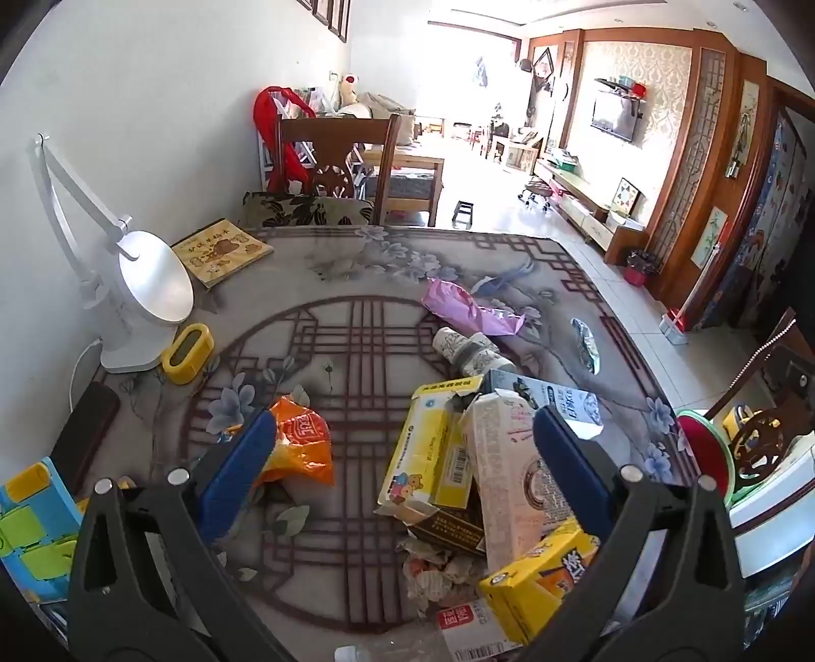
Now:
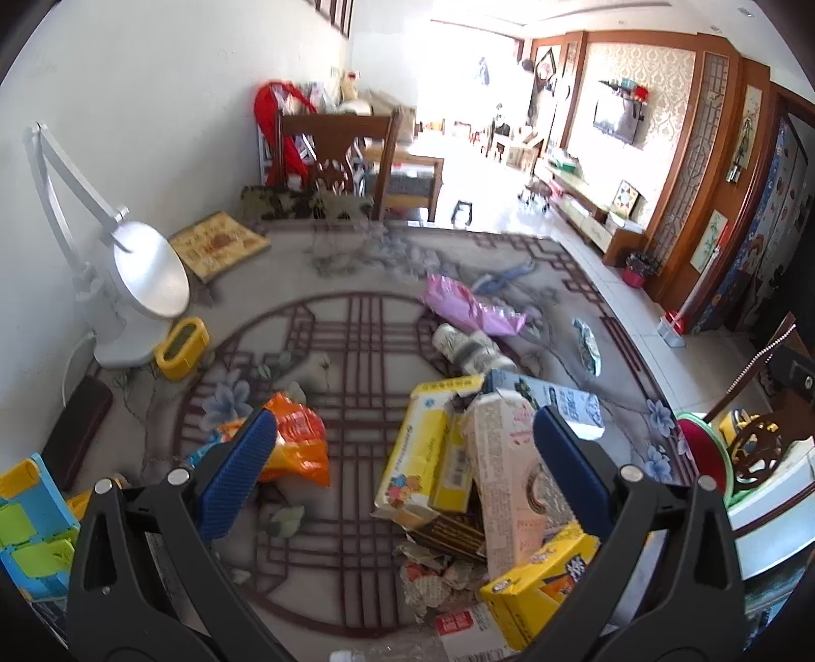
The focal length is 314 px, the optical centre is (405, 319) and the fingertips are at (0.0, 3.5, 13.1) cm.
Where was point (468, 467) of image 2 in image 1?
[468, 465]
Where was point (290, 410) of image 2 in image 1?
[294, 412]
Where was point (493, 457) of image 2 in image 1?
[491, 454]
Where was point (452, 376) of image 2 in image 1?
[452, 376]
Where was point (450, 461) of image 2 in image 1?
[451, 459]
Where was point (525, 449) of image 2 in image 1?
[522, 446]
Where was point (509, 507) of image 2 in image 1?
[507, 503]
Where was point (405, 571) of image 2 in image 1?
[407, 566]
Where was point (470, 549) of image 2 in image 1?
[470, 544]
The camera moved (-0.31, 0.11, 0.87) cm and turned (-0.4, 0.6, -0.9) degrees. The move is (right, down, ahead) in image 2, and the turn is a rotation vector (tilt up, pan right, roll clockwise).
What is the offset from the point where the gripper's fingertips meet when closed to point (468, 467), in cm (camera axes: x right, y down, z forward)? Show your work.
Same point in image 1: (468, 465)
Lens distortion: small
Without the rotation = (468, 465) rotated by (0.4, -0.6, 0.9) degrees = (462, 463)
Disparity in x = 462 - 468 = -6 px, too small to triangulate
Depth ≈ 25.2 cm
Right of the camera ≈ 5.6 cm
Down from the camera ≈ 13.1 cm
Offset = (right, down, depth) - fingertips = (5.6, 13.1, 25.2) - (0.0, 3.5, 13.1) = (5.6, 9.6, 12.1) cm
Is that point where the fingertips would close? no
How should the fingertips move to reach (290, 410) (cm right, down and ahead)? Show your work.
Same point in image 1: (294, 412)
Lens distortion: small
Without the rotation = (294, 412) rotated by (0.4, -0.6, 0.9) degrees = (289, 408)
Disparity in y = 408 - 410 = -2 px, too small to triangulate
Depth ≈ 27.5 cm
Right of the camera ≈ -10.9 cm
Down from the camera ≈ 8.6 cm
Offset = (right, down, depth) - fingertips = (-10.9, 8.6, 27.5) - (0.0, 3.5, 13.1) = (-10.9, 5.1, 14.4) cm
Is that point where the fingertips would close? no
